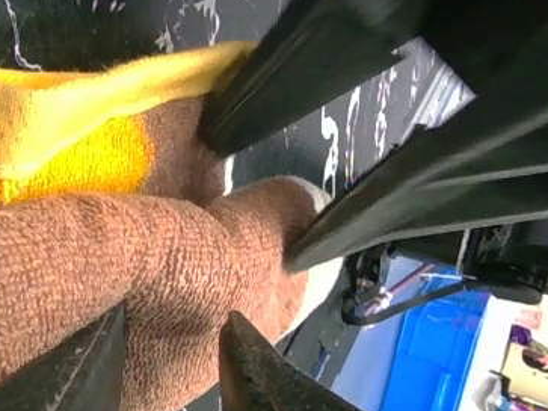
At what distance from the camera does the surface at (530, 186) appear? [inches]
7 in
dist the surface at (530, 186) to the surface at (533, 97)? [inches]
2 in
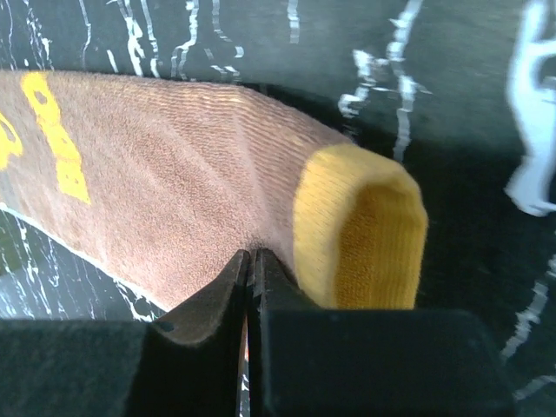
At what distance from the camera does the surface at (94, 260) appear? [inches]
10 in
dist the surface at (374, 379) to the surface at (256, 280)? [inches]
3 in
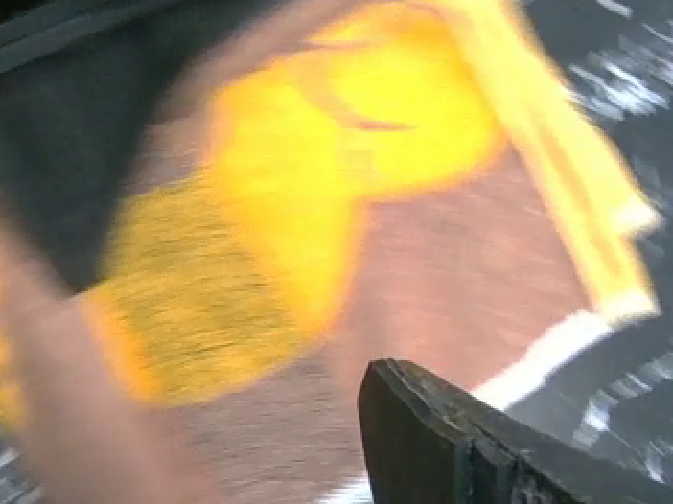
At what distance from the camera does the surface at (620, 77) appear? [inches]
13 in
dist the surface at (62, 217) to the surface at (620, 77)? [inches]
9 in
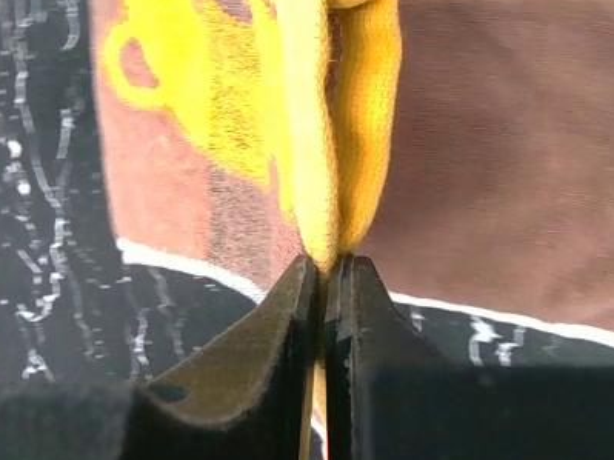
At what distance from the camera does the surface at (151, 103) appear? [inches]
12 in
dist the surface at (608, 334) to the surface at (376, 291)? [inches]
6 in
